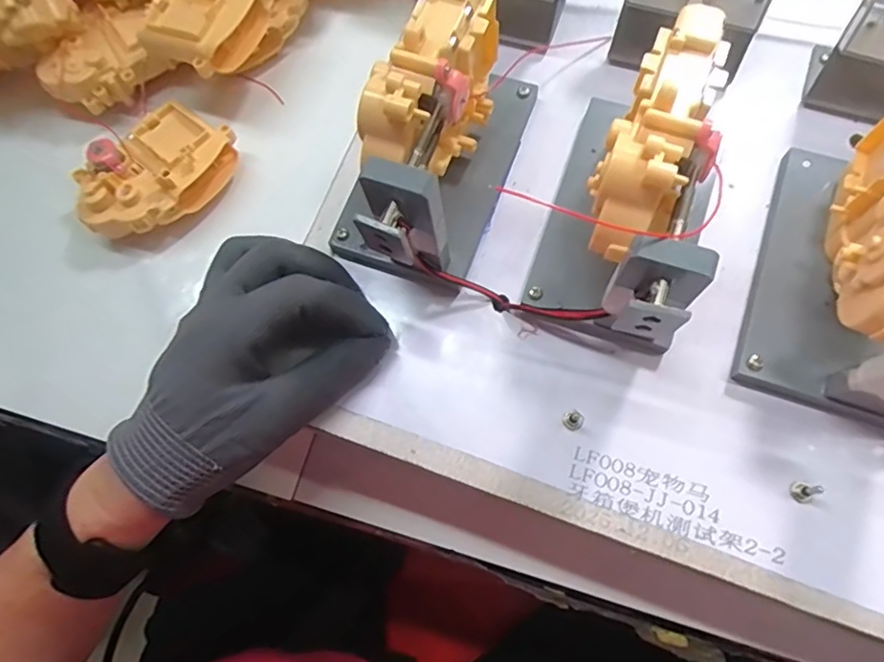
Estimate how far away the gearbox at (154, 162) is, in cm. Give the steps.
Opposite edges: (77, 216), (235, 135)
Real size ~ 11.6 cm
Size in pixels = sqrt((235 - 77)**2 + (216 - 135)**2) = 178 px
Focal length ~ 570 px
Distance = focal length * real size / size in pixels = 570 * 11.6 / 178 = 37.1 cm
